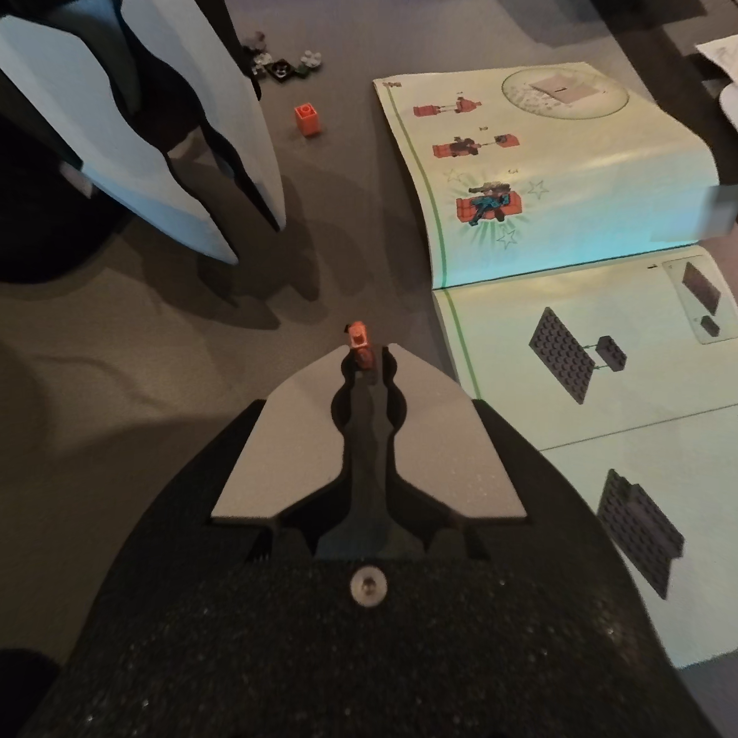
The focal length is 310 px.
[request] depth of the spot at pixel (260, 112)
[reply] ~0.127 metres
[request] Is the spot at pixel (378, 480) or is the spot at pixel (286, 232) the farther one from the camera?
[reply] the spot at pixel (286, 232)
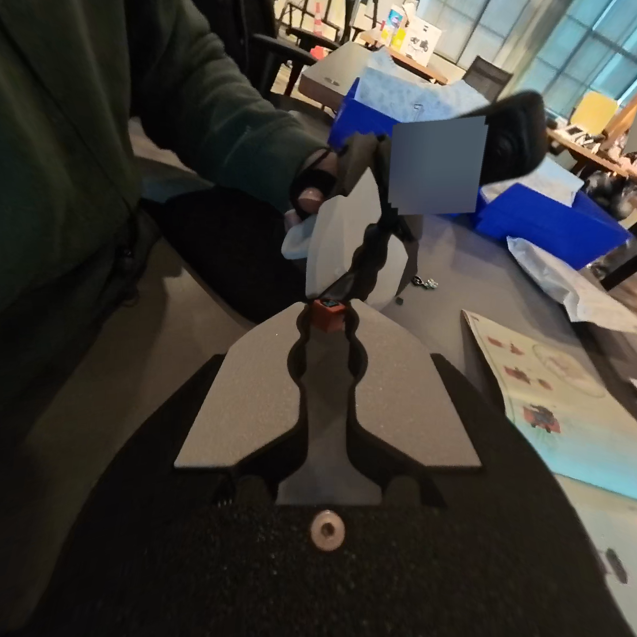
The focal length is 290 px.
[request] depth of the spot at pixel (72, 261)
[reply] ~0.177 metres
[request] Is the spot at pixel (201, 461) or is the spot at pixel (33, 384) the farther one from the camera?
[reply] the spot at pixel (33, 384)
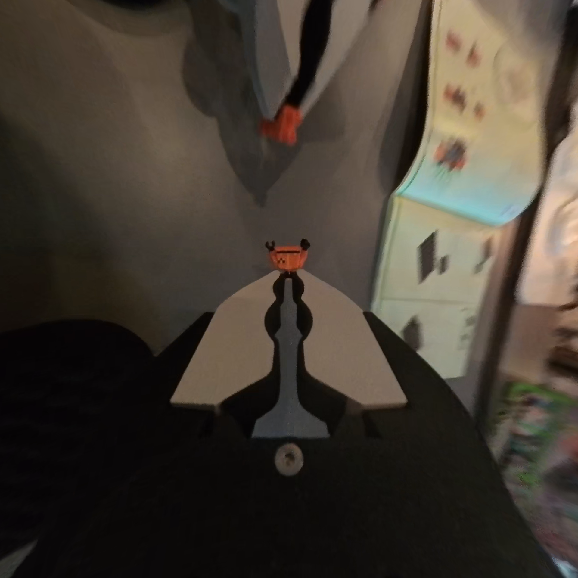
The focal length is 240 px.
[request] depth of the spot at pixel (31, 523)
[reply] ~0.143 metres
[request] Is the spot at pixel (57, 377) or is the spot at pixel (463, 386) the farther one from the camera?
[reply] the spot at pixel (463, 386)
